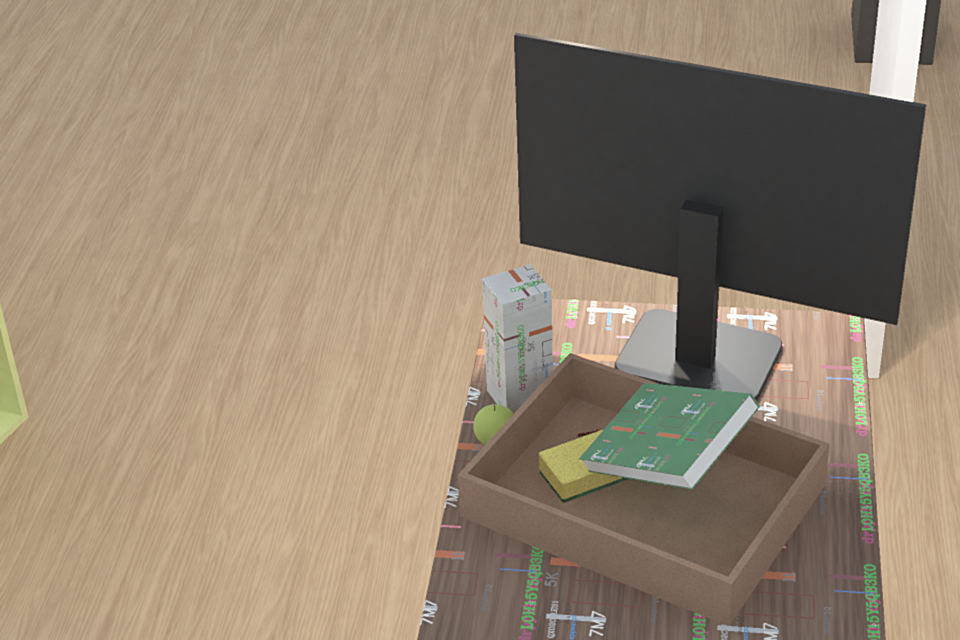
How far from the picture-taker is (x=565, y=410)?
2.591 metres

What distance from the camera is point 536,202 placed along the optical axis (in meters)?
2.630

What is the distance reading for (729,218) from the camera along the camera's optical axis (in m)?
2.506

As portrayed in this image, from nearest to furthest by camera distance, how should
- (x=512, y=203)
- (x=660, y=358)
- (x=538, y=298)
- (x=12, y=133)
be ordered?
(x=538, y=298)
(x=660, y=358)
(x=512, y=203)
(x=12, y=133)

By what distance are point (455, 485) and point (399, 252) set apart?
6.609 feet

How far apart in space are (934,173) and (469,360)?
139.5 centimetres

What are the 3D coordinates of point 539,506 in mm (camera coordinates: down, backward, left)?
(242, -2330, -77)

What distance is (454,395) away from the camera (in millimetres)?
3999

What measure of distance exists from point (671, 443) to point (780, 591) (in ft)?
0.766

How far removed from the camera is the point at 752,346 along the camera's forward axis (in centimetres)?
268.1

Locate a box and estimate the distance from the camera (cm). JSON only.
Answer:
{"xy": [517, 334], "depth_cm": 250.7}

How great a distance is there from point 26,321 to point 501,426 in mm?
2099

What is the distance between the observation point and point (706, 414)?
2319 millimetres

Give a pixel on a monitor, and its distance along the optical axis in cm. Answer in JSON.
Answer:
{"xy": [715, 195], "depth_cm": 249.3}

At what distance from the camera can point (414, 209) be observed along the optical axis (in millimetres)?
4596

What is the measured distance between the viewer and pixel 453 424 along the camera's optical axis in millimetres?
3921

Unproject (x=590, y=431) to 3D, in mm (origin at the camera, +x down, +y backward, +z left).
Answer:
(158, -2544, -156)

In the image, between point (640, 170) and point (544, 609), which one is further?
point (640, 170)

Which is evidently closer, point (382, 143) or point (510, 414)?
point (510, 414)
